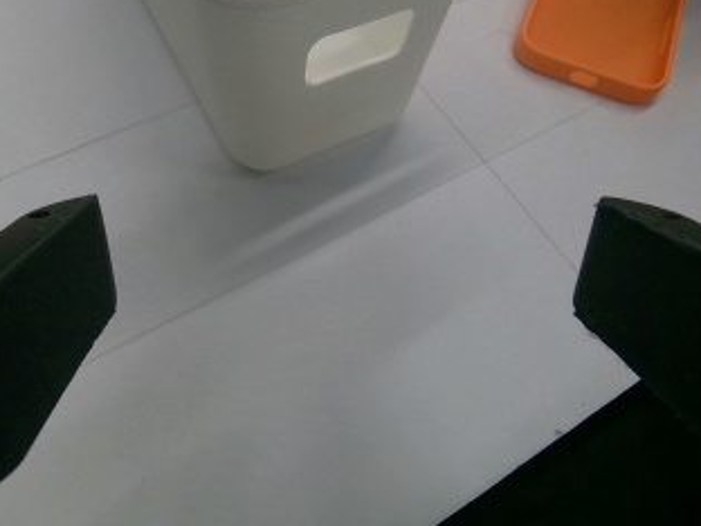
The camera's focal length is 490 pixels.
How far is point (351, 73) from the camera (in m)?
0.172
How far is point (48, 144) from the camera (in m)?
0.212
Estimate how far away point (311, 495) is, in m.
0.160
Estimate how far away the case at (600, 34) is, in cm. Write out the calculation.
Actual size ~ 7.6 cm
Edges: (525, 19), (675, 49)
Size in the image = sqrt((675 - 525)**2 + (49 - 19)**2) = 153 px
Depth = focal length * actual size / size in the image = 490 * 7.6 / 153 = 24.3 cm
